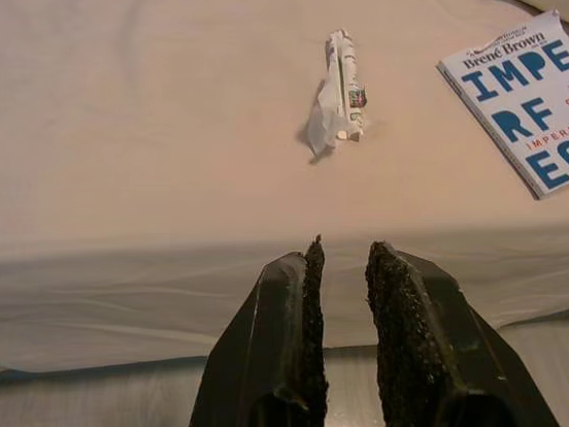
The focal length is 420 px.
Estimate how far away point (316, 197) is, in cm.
38.1
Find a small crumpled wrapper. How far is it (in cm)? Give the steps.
Pixel: (335, 92)
Edge pixels: (319, 91), (367, 102)
Size in the image = √((367 - 319)² + (102 - 91)²) = 49 px
Real size ≈ 5.0 cm
Depth = focal length · real size / size in the image = 420 · 5.0 / 49 = 42.9 cm
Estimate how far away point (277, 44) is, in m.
0.463
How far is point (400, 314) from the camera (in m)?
0.077
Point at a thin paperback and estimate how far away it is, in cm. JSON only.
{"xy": [533, 98], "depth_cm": 44.5}
